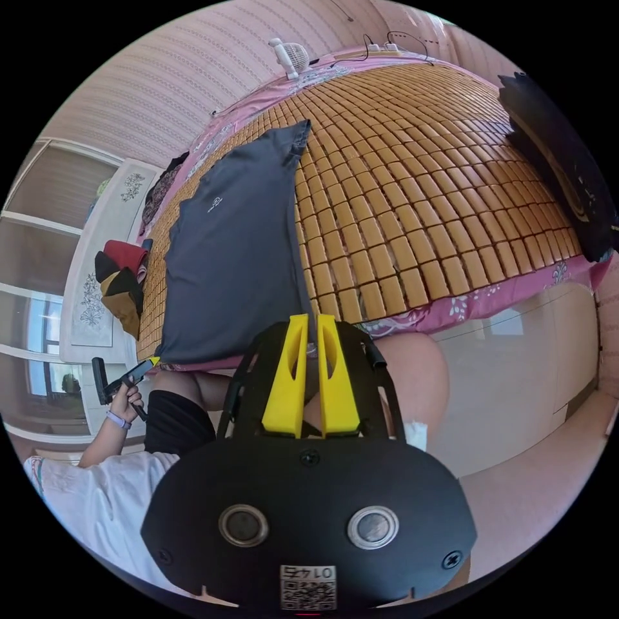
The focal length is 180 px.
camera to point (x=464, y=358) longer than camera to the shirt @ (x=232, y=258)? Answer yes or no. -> Yes
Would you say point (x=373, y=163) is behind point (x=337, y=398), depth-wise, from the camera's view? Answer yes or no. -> Yes
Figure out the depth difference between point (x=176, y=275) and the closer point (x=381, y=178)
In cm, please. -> ~21 cm
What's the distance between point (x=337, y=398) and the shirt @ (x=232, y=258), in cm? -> ~29 cm
